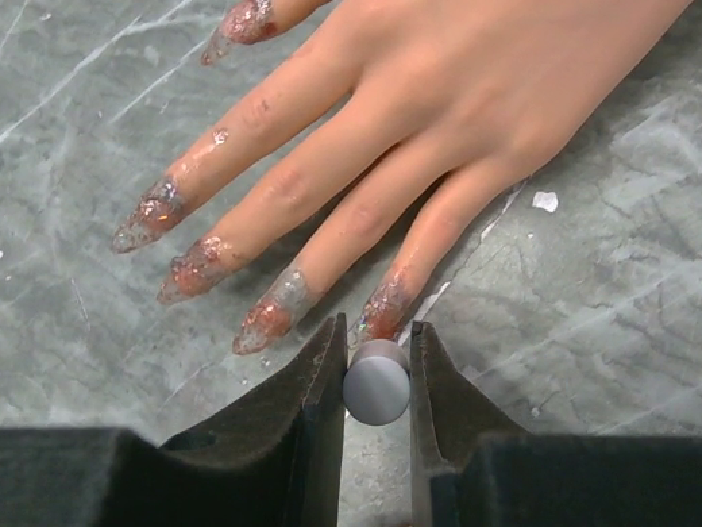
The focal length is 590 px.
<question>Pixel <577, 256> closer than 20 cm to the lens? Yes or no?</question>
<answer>yes</answer>
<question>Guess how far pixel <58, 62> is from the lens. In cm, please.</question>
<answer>Maybe 24.6 cm.</answer>
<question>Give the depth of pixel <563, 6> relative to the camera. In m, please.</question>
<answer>Around 0.133 m.</answer>
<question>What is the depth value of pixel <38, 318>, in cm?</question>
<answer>23.1 cm, roughly.</answer>
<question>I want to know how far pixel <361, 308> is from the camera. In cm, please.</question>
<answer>Somewhere near 18.3 cm.</answer>
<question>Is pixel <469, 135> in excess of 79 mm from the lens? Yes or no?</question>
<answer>yes</answer>
